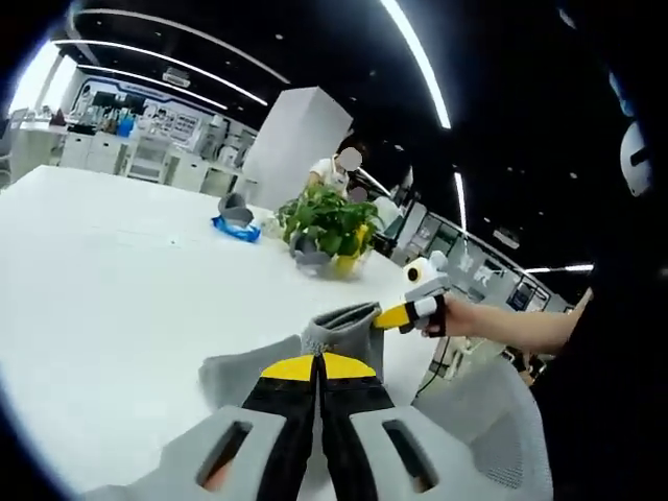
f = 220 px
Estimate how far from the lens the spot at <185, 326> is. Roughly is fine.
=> 27 cm
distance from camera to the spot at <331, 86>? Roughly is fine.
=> 285 cm
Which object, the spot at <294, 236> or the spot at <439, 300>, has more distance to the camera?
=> the spot at <294, 236>
